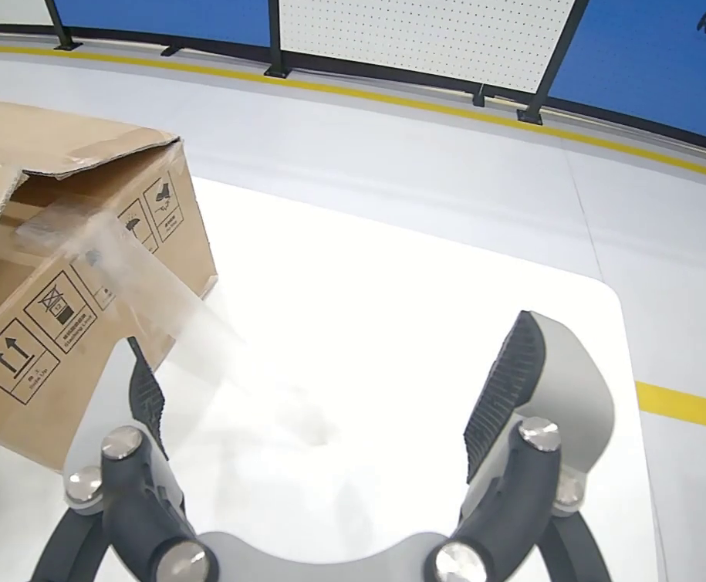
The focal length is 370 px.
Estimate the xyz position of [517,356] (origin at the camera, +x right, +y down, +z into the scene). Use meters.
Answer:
(0.040, 0.017, 0.093)

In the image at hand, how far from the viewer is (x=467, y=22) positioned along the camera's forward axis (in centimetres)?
187.7

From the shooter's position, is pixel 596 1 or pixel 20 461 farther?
pixel 596 1

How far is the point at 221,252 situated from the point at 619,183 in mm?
2028

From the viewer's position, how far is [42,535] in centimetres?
25.3

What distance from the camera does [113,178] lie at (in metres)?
0.257

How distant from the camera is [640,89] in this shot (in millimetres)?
1883

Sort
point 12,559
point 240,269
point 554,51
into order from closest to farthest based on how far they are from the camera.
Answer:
1. point 12,559
2. point 240,269
3. point 554,51

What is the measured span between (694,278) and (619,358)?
1.485 m

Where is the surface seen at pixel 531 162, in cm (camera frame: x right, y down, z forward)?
(85.5, -60.4, 183.1)

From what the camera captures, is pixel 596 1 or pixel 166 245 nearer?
pixel 166 245

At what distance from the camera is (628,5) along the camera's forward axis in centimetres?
165.3

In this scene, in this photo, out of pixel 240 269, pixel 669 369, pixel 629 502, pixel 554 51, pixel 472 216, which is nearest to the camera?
pixel 629 502

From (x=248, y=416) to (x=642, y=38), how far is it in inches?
94.98

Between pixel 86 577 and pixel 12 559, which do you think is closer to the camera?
pixel 86 577

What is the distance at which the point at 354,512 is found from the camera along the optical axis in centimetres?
28.4

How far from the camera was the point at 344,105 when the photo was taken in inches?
79.86

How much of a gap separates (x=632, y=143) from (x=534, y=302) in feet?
7.480

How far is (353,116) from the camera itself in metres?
1.961

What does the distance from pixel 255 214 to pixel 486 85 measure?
2.073 metres

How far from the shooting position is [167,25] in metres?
2.194

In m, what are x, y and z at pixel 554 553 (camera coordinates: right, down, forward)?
(0.043, 0.057, 0.078)

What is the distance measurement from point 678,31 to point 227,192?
7.585ft
